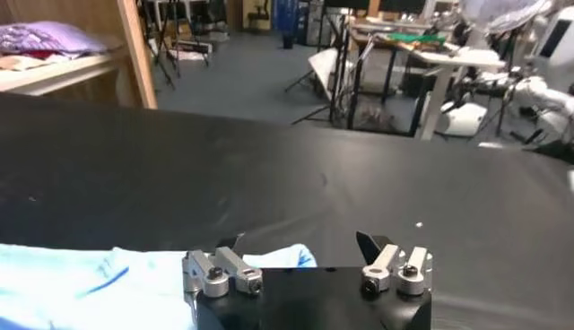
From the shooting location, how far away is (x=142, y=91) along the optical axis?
3.428 feet

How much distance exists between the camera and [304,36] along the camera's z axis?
565.3 cm

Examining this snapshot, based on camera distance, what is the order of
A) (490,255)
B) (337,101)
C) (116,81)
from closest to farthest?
(490,255) < (116,81) < (337,101)

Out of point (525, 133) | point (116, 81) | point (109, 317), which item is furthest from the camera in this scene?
point (525, 133)

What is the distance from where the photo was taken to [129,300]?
245 millimetres

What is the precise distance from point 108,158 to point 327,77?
2.806 metres

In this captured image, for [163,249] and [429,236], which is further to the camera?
[429,236]

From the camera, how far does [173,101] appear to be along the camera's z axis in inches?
110.46

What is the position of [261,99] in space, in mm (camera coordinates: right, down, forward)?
(-283, -695, 2975)

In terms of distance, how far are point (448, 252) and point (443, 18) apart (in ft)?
9.260

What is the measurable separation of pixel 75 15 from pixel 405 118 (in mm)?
2474

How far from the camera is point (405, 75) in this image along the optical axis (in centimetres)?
344.1

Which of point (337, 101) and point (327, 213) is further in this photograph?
point (337, 101)

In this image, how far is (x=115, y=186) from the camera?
38.3 cm

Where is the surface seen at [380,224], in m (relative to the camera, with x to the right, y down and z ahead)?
(0.108, 0.066, 0.351)

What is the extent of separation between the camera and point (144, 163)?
0.432 metres

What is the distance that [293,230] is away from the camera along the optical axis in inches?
13.15

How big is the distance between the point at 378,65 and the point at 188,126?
3521 mm

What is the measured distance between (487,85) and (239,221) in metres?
1.320

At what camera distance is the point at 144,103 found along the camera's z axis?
1.070 m

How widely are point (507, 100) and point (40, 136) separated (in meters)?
1.487

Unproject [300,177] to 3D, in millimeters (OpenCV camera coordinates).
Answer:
(15, 12, 426)

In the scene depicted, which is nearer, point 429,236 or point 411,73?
point 429,236
